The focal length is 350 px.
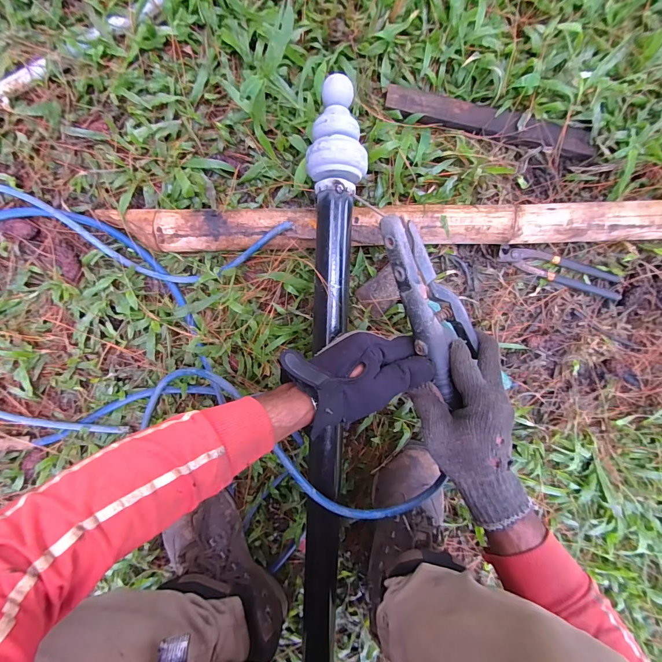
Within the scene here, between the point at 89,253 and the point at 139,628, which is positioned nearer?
the point at 139,628

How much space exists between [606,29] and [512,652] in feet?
2.46

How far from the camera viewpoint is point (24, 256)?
48.7 centimetres

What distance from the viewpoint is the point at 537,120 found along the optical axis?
1.615 ft

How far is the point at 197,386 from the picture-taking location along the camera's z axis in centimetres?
51.5

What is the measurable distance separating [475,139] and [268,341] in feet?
1.36

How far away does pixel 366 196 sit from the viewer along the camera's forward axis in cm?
51.3

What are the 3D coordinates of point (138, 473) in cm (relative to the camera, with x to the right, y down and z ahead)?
(-13.9, 10.3, 25.0)

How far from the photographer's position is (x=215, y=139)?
49.3 centimetres

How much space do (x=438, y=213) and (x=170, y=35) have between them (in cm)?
43.3

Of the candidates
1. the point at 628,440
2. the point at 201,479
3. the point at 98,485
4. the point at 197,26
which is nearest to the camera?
the point at 98,485

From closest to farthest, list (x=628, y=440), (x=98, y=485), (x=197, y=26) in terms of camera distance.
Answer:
1. (x=98, y=485)
2. (x=197, y=26)
3. (x=628, y=440)

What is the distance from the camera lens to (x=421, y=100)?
1.592 feet

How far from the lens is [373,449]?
1.760 feet

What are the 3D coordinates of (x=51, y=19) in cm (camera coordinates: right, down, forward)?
(-35.5, -39.5, 43.9)

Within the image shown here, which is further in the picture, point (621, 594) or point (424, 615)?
point (621, 594)

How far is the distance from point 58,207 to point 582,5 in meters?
0.79

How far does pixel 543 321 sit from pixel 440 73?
1.316ft

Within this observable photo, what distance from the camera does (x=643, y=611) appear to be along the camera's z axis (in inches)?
22.26

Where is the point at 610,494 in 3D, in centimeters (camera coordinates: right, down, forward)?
(43.8, 25.7, 54.2)

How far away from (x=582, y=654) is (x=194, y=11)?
2.392ft

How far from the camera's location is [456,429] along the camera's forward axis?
1.107 ft

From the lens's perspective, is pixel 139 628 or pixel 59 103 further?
pixel 59 103
